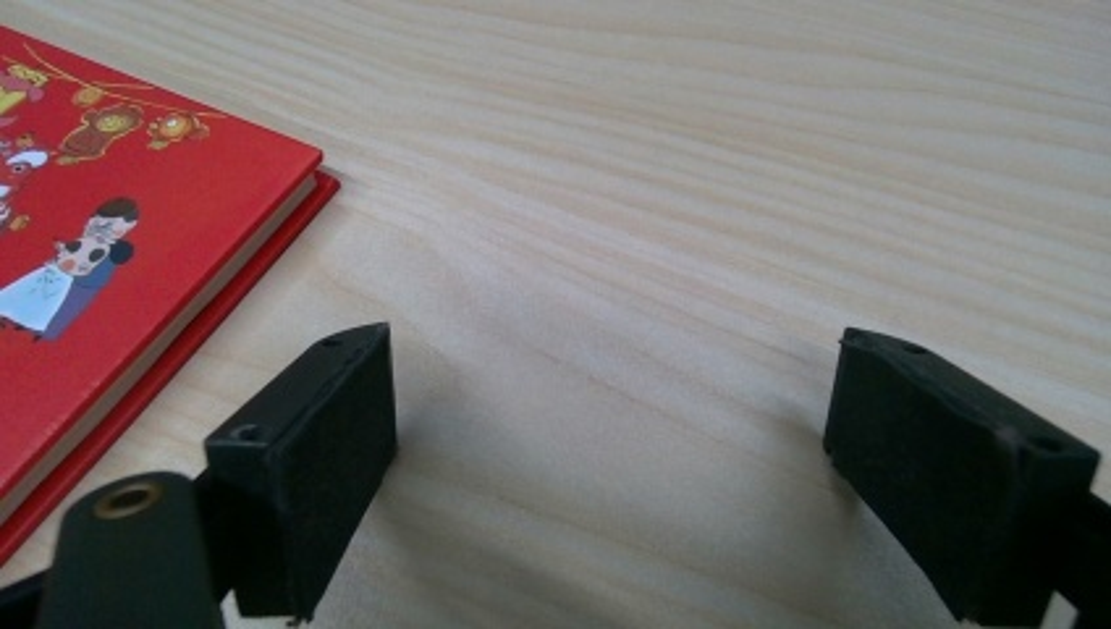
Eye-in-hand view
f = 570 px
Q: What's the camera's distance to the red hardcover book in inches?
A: 4.4 inches
